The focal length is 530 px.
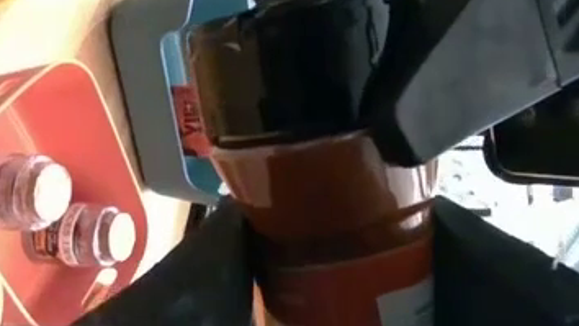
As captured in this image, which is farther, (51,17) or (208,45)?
(51,17)

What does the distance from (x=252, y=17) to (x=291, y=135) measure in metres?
0.019

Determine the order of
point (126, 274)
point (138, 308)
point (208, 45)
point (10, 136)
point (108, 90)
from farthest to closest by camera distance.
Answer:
point (108, 90) > point (126, 274) > point (10, 136) > point (208, 45) > point (138, 308)

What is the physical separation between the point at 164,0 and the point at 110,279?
0.674 ft

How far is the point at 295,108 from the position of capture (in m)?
0.082

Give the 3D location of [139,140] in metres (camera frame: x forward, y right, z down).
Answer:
(0.448, -0.126, -0.019)

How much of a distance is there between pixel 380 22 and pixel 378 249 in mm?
36

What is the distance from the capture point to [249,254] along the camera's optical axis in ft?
0.312

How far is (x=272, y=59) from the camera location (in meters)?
0.082

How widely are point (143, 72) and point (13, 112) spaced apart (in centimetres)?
12.1

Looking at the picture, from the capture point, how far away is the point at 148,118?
0.434m

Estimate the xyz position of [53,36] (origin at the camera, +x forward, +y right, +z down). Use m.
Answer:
(0.361, -0.164, -0.087)

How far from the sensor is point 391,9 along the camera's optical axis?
8.4 cm

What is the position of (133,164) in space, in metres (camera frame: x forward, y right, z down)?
(0.462, -0.136, 0.001)

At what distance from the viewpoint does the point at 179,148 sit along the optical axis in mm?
436

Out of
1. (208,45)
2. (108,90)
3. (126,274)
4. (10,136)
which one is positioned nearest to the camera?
(208,45)

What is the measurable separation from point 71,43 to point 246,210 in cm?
33.9

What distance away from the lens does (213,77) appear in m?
0.088

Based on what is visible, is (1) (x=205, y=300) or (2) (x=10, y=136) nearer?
(1) (x=205, y=300)

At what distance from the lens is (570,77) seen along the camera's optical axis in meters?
0.092

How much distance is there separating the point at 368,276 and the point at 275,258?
1.5 cm

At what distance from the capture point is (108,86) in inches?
16.75

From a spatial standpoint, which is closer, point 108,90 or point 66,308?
point 66,308
